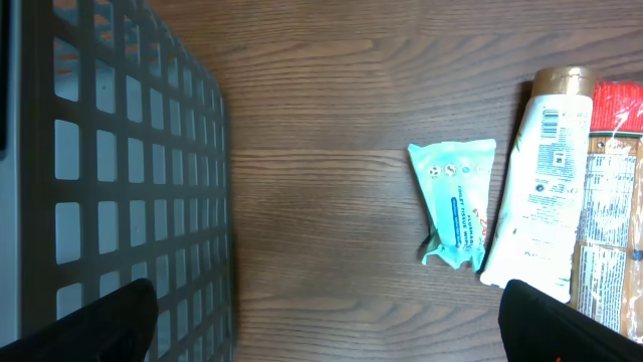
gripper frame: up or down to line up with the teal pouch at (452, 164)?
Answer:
You'd move down.
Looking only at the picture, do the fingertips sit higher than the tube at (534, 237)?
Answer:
No.
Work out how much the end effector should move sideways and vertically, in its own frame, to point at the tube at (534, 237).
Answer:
Go 19.7 cm to the right and 10.6 cm down.
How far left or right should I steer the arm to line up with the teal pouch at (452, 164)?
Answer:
Estimate: 12.7 cm to the right.
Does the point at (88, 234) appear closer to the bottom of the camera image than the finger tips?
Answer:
No.
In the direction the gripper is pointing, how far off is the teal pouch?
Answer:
22.3 cm in the pointing direction.
